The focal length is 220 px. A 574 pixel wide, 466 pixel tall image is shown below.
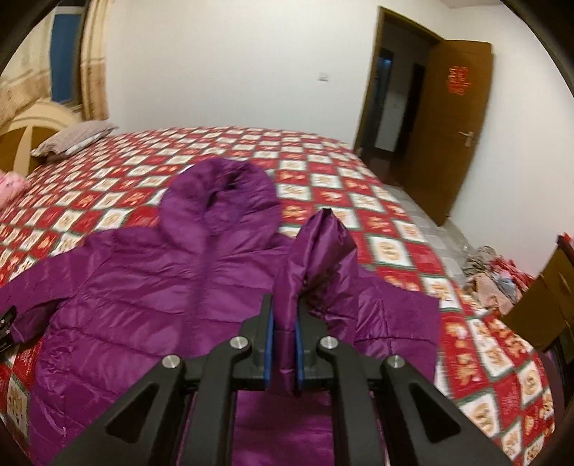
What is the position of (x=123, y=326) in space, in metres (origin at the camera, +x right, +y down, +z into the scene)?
(-0.184, 0.095, 0.197)

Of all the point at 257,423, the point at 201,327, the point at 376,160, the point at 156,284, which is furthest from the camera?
the point at 376,160

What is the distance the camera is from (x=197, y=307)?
0.241 m

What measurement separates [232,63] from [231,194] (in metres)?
1.830

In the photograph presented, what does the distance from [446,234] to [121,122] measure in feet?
11.237

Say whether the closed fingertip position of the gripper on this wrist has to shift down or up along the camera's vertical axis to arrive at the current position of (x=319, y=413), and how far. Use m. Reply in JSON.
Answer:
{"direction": "down", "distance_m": 0.122}

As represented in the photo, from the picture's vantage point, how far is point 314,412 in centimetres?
16.1

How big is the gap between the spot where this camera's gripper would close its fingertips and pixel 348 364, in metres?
0.071

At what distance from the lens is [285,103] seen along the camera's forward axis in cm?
172.8

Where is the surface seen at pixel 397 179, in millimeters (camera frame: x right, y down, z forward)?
(1502, -844, 2456)

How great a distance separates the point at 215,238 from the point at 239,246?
0.047 meters

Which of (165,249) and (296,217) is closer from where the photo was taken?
(165,249)

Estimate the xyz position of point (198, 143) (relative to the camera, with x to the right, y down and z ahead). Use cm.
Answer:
(-34.8, -42.9, 81.4)

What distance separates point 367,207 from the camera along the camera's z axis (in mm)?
517

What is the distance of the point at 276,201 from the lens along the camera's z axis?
0.430 metres

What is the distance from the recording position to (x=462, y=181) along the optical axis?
145.6cm

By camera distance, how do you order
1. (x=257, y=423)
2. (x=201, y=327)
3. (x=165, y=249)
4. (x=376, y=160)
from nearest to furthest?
(x=257, y=423)
(x=201, y=327)
(x=165, y=249)
(x=376, y=160)

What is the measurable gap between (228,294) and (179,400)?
21.4 centimetres

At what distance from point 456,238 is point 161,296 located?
2205mm

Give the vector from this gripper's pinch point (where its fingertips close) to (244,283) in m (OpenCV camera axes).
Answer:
(-0.048, 0.013, 0.149)

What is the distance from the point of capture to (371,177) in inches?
28.10

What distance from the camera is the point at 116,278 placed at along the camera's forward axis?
24.4cm

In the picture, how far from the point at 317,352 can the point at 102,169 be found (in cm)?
90.9

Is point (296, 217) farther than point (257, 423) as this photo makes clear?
Yes

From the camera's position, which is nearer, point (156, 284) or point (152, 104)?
point (156, 284)

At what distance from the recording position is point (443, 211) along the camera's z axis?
168.7 cm

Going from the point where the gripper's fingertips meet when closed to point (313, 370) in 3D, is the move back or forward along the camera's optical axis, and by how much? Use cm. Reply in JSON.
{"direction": "back", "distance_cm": 6.5}
